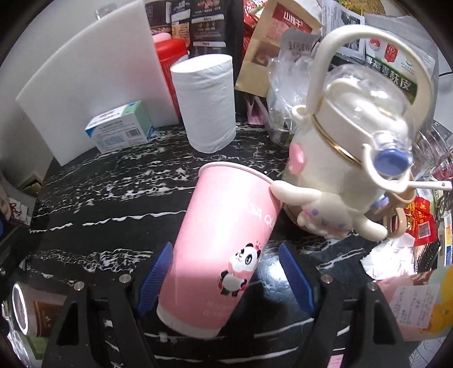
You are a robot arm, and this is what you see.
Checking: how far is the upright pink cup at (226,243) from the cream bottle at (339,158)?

96 mm

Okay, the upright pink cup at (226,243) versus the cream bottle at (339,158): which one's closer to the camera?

The cream bottle

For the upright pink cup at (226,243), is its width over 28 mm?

Yes

